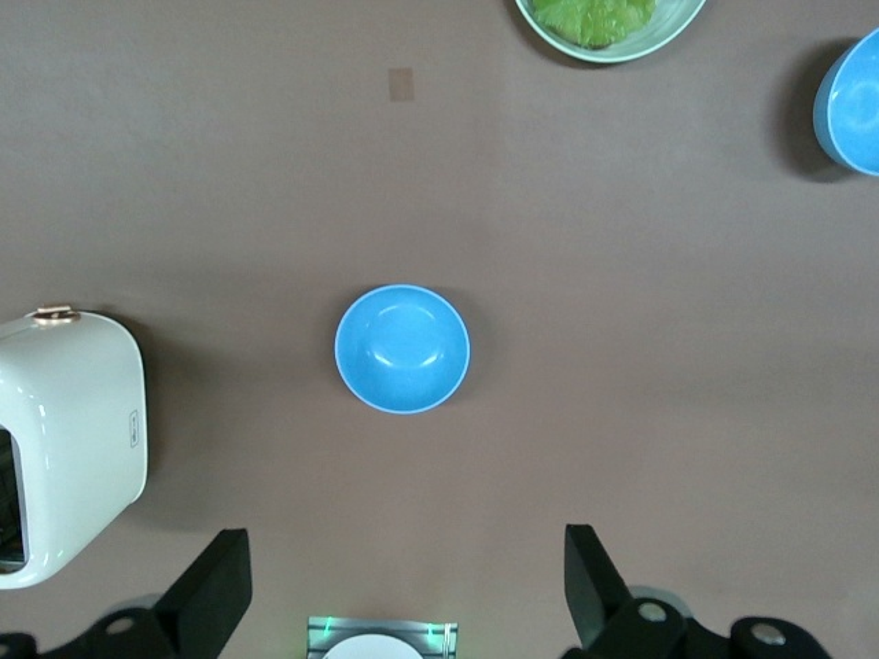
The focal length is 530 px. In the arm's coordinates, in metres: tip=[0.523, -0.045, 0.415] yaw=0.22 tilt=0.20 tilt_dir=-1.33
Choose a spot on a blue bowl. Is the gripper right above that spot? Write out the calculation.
Blue bowl: at (401, 337)
Where the gripper would land: (431, 282)
Gap right in the picture: about -0.033 m
Gap up in the picture: about -0.054 m
Picture right, in the arm's axes = (cos(yaw), sin(yaw)) = (cos(0.22), sin(0.22)) = (0.976, 0.218)
Picture up, in the arm's axes = (-sin(yaw), cos(yaw)) = (-0.218, 0.976)
Move = gap right * picture right + gap up * picture up = -0.033 * (0.976, 0.218) + (-0.054) * (-0.218, 0.976) = (-0.020, -0.060) m
New position = tip + move = (0.523, -0.045) + (-0.020, -0.060) = (0.503, -0.105) m
Length of the move = sqrt((-0.020)^2 + (-0.060)^2) = 0.063 m
Lined up (within 0.02 m)? 0.063 >= 0.02, so no
